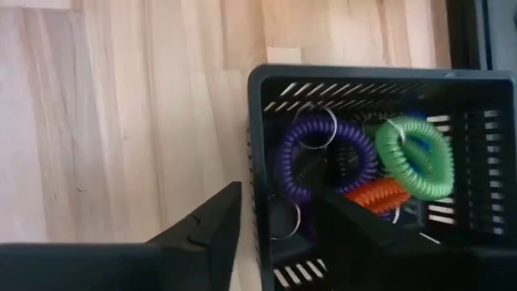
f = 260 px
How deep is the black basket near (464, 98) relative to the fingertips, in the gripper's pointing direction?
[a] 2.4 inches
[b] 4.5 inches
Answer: a
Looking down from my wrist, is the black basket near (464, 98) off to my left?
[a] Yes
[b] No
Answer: b
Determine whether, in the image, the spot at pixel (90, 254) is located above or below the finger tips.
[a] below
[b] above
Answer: a
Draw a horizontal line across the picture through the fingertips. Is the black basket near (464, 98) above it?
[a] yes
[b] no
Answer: a
